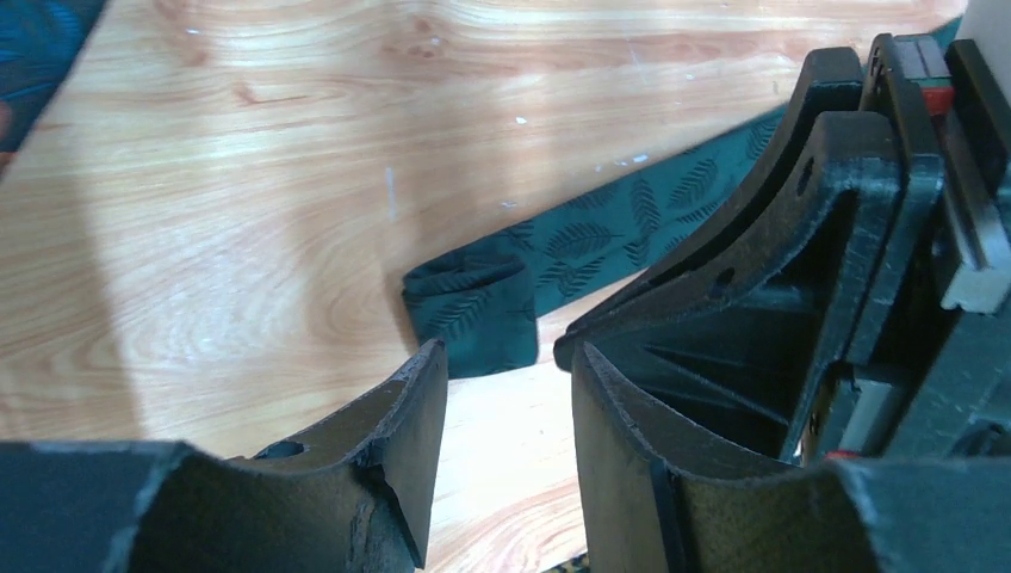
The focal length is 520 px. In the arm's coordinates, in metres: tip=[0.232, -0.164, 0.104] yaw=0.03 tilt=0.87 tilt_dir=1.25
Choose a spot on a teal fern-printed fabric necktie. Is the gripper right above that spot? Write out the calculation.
Teal fern-printed fabric necktie: pixel (478, 293)
Spot straight below the gripper: (447, 319)
Offset right in the picture ≈ 0.012 m
Offset up in the picture ≈ 0.012 m
Picture right, in the arm's axes = (cos(yaw), sin(yaw)) = (cos(0.03), sin(0.03)) = (1.000, 0.030)
Picture up, in the arm's axes = (-sin(yaw), cos(yaw)) = (-0.030, 1.000)
Move = offset right × picture right + offset up × picture up = 0.012 × (1.000, 0.030) + 0.012 × (-0.030, 1.000) = (0.012, 0.012) m
New position = tip + move = (0.232, -0.164) + (0.012, 0.012) = (0.244, -0.152) m
Length of the move = √(0.012² + 0.012²) = 0.017 m
Lined up (within 0.02 m)? 0.017 < 0.02, so yes
